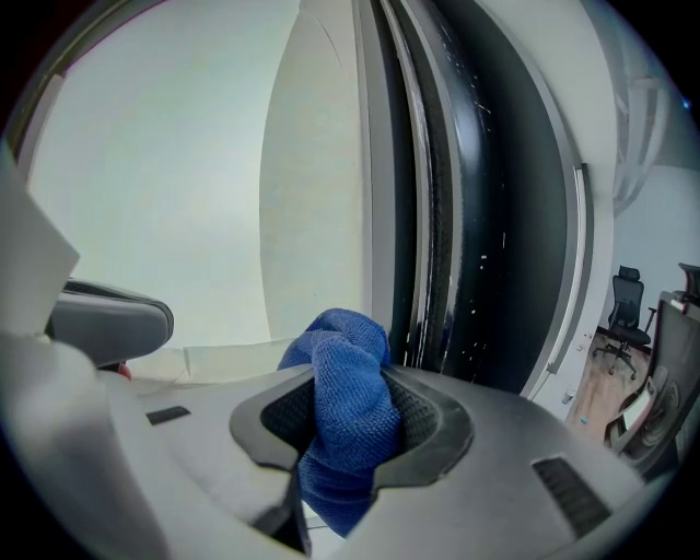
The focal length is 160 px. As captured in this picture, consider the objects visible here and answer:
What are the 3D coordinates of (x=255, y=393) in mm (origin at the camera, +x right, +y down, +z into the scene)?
(-43, 51, 59)

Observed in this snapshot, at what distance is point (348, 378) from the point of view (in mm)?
73

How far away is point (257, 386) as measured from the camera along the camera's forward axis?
64 mm

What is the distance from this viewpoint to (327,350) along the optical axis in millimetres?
85

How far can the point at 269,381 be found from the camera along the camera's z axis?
0.235 feet

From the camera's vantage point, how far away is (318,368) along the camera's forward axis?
81 millimetres

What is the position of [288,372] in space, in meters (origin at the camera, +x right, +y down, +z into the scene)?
(-0.037, 0.055, 0.085)

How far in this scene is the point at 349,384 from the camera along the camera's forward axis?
0.234 feet

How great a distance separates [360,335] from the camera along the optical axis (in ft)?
0.333

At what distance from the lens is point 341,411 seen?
0.209ft

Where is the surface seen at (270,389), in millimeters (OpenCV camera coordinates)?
(-38, 52, 64)

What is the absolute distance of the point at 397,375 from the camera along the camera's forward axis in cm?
8.3
